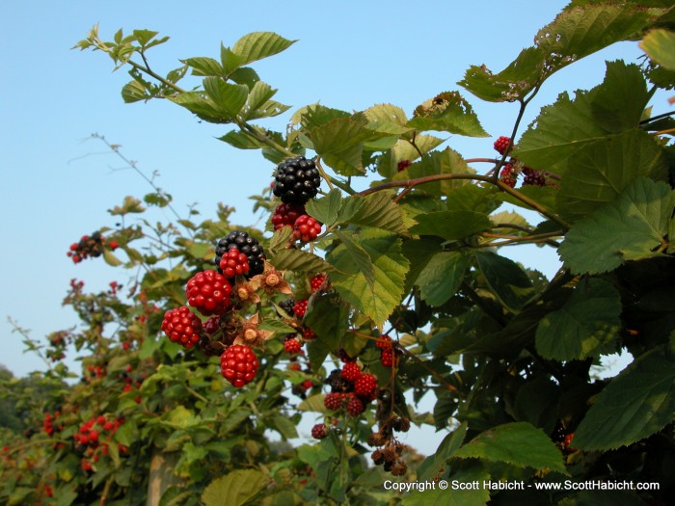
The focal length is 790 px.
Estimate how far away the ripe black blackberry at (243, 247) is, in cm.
33.6
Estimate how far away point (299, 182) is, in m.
0.360
